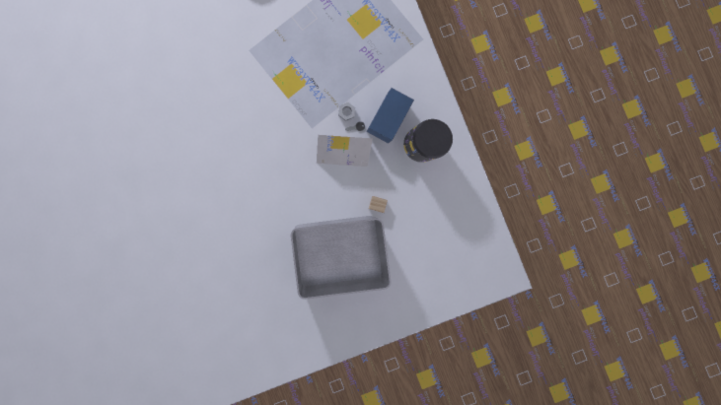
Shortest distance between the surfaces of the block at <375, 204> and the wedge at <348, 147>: 60 mm
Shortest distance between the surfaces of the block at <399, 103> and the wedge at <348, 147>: 16 mm
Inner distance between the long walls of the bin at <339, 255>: 123 mm
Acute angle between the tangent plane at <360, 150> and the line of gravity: 36°
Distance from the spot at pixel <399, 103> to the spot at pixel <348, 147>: 130 mm
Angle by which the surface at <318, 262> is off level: 0°
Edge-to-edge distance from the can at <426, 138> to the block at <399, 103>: 23 mm
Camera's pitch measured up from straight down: 5°
